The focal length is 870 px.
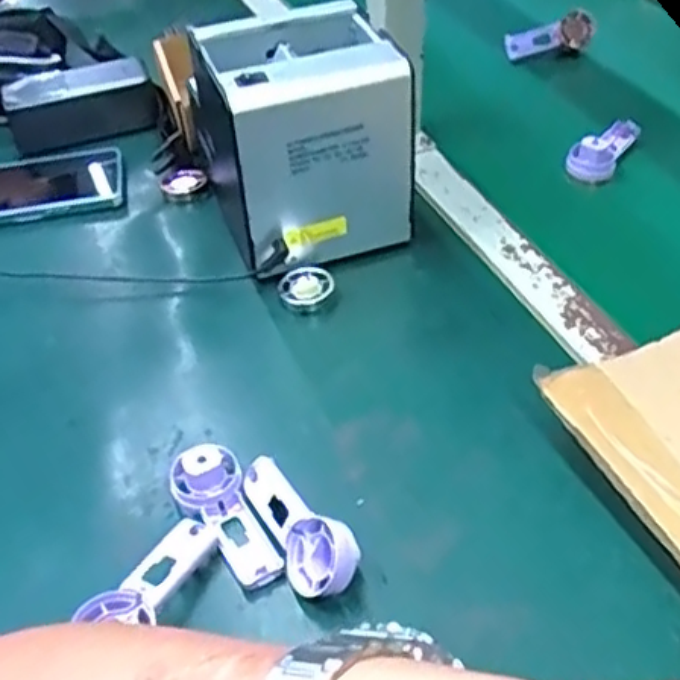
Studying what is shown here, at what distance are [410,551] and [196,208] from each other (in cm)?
37.6

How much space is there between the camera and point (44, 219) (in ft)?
2.344

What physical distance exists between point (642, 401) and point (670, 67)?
2.003ft

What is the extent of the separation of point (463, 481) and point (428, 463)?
25mm

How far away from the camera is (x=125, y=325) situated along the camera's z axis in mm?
633

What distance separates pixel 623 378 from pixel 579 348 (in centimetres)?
7.8

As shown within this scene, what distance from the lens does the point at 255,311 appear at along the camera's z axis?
0.632 metres

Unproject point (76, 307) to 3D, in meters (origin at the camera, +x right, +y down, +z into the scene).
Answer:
(-0.194, -0.024, 0.640)

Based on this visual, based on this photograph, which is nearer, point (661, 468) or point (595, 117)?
point (661, 468)

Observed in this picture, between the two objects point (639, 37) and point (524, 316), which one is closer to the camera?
point (524, 316)

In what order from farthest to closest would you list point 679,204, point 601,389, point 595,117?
1. point 595,117
2. point 679,204
3. point 601,389

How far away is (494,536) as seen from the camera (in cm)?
48.1

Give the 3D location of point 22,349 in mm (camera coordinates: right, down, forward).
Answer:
(-227, 7, 618)

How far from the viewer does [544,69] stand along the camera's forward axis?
93.3cm

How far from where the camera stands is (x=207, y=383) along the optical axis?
59.3 centimetres

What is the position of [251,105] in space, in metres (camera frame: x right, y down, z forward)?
(-0.058, -0.153, 0.567)

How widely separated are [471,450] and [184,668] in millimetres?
285

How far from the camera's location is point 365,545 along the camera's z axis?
0.478m

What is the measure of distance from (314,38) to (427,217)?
16.3cm

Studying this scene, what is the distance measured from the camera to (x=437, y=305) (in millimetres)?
626

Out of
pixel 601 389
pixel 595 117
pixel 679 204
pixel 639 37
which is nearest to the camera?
pixel 601 389

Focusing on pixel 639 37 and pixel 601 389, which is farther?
pixel 639 37

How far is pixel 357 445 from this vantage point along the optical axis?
21.46 inches
